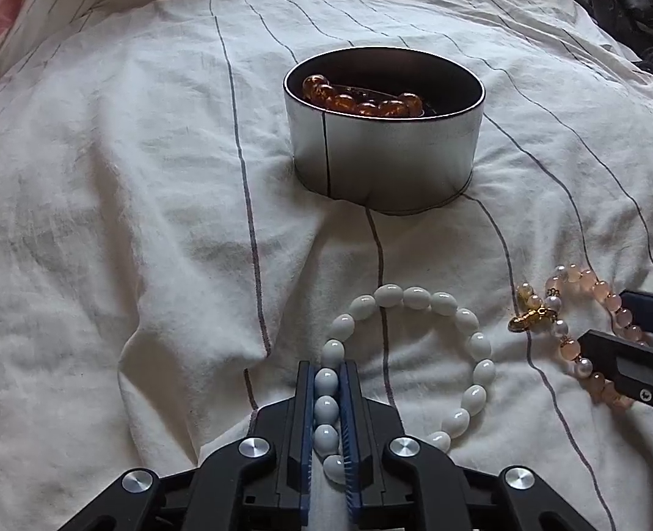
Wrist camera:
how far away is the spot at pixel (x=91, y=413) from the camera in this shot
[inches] 3.5 in.
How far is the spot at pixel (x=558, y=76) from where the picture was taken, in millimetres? 281 mm.
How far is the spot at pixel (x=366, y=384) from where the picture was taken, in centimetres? 11.0 cm.
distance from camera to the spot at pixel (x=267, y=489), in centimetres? 6.8 cm.
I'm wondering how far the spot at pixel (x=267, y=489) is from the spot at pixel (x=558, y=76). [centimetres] 39.4 cm.
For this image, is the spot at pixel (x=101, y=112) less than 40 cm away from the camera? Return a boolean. True
